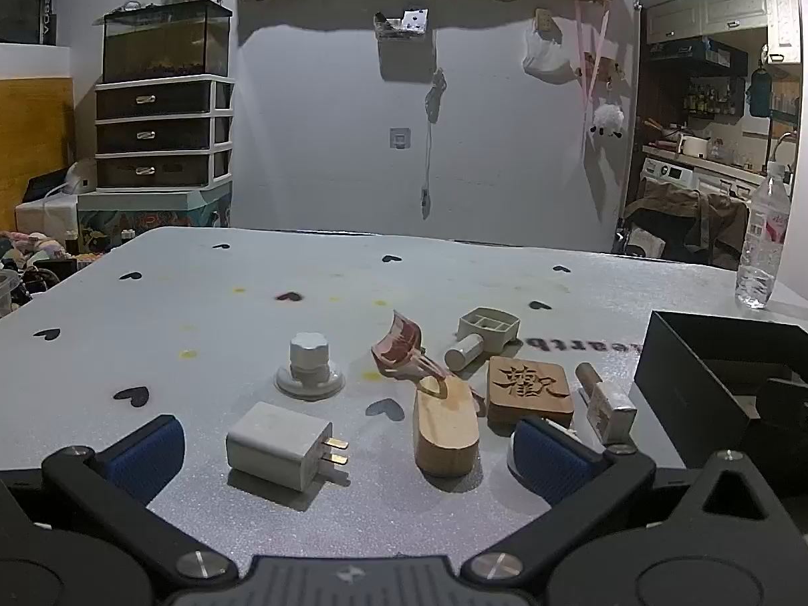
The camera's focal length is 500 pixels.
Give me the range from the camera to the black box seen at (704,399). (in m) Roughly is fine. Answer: 0.28 m from the camera.
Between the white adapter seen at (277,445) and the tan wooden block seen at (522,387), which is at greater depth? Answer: The farther one is the tan wooden block.
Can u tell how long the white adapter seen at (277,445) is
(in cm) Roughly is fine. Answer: Somewhere around 7 cm.
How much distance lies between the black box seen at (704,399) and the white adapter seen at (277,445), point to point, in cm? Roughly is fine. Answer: Around 29 cm, point to point.
